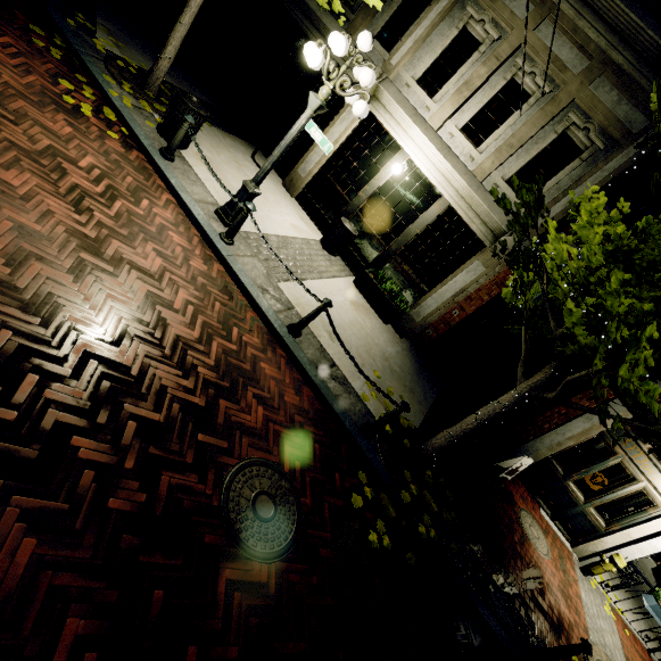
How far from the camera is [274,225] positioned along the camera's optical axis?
8188 mm

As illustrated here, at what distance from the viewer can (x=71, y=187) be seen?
474 cm

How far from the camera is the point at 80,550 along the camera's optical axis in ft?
8.68

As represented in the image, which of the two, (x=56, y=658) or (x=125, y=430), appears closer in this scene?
(x=56, y=658)

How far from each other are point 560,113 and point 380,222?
14.2 feet

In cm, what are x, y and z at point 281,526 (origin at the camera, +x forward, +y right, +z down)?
(386, -51, 206)

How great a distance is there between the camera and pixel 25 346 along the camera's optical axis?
3213mm

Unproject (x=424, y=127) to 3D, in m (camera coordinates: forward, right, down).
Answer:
(8.22, 2.17, -4.63)

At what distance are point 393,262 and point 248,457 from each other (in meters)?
6.74

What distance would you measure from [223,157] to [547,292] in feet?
24.5

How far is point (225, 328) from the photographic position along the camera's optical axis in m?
5.17

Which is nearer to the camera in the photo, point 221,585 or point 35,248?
point 221,585

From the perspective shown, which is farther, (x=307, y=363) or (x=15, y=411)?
(x=307, y=363)

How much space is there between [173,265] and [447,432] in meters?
4.86

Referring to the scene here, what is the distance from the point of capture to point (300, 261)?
26.3 feet

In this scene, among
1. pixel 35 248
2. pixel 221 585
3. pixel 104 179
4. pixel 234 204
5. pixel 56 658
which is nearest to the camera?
pixel 56 658

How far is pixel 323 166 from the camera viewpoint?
32.3 feet

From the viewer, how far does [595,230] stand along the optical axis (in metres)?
3.53

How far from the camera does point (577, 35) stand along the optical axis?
689 cm

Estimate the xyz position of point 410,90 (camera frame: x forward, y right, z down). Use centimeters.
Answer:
(857, 191, -572)

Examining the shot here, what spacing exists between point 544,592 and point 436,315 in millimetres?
5961

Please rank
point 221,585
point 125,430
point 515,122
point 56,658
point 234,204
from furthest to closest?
point 515,122, point 234,204, point 125,430, point 221,585, point 56,658

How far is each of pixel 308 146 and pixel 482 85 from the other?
15.1 ft
